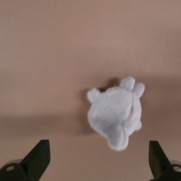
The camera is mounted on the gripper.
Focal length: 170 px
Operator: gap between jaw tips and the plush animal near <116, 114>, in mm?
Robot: approx. 92 mm
